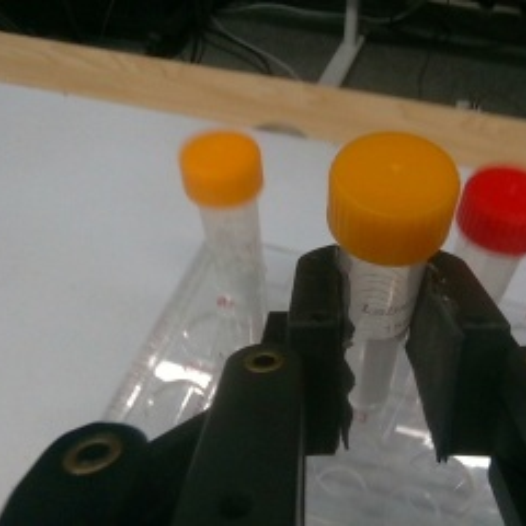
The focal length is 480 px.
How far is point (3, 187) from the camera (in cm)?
28.0
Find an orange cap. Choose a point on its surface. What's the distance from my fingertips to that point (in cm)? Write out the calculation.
Where the fingertips would meet: pixel (367, 290), depth ~ 11.2 cm
Orange cap: pixel (393, 191), depth ~ 6.0 cm
Forward = object depth - fingertip depth = 6.0 - 11.2 = -5.2 cm
Right of the fingertips ~ -0.1 cm
Down from the fingertips ~ -1.5 cm
Distance = sqrt(forward**2 + right**2 + down**2) = sqrt((-5.2)**2 + (-0.1)**2 + (-1.5)**2) = 5.4 cm
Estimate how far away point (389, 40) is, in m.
1.686
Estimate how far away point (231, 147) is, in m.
0.121
